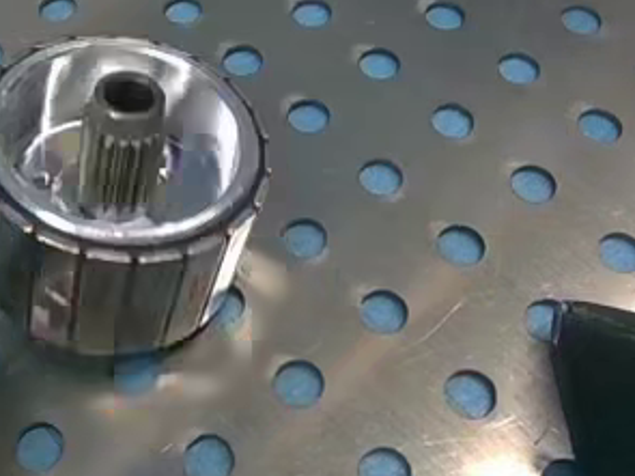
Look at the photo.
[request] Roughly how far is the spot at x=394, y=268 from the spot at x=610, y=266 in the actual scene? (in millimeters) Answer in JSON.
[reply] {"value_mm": 29}
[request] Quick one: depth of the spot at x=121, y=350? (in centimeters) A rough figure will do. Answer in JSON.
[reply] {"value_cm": 10}
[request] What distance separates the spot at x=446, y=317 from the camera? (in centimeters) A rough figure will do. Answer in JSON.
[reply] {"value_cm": 12}
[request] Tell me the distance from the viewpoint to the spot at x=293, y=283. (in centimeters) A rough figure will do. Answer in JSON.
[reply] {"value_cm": 12}
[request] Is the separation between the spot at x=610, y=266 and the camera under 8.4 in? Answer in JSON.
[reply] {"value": true}
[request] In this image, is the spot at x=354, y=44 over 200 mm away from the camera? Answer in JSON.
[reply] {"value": false}
